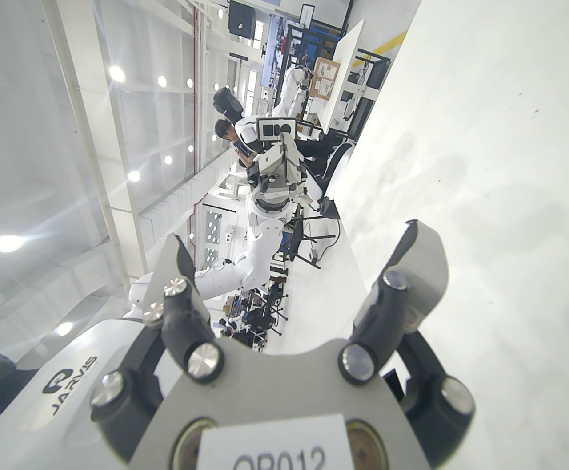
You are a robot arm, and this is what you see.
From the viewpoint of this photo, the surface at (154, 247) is 456.5 centimetres away.
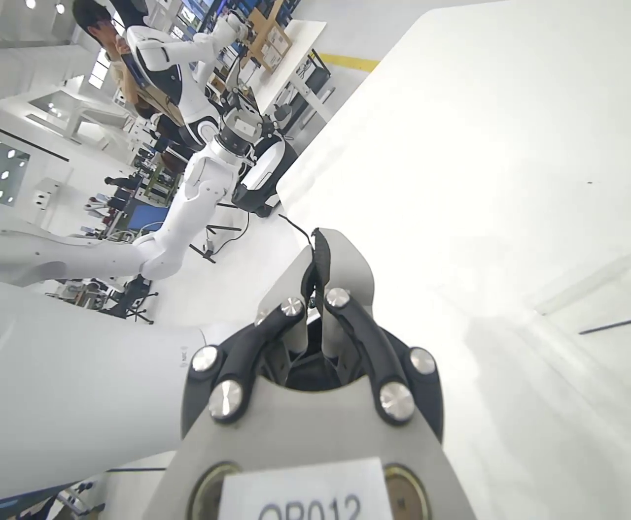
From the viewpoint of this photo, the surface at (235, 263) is 223.5 centimetres away.
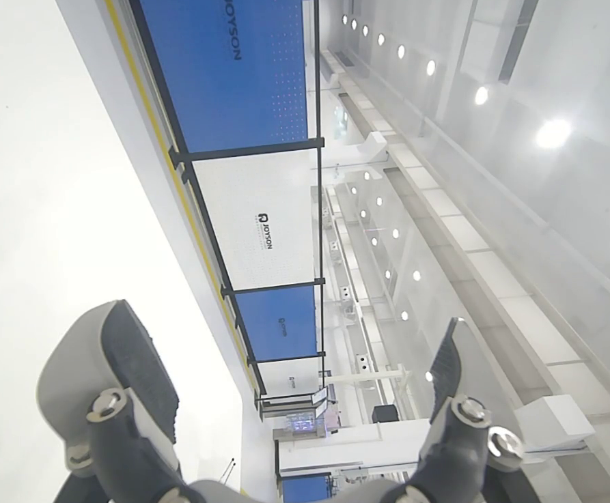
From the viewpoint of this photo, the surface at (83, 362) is 7.8 centimetres away.
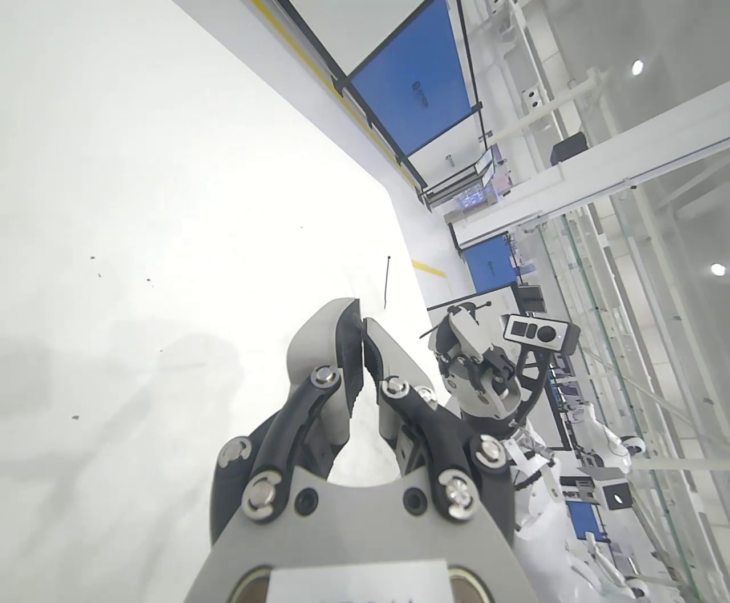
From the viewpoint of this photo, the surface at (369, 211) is 54.9 centimetres away.
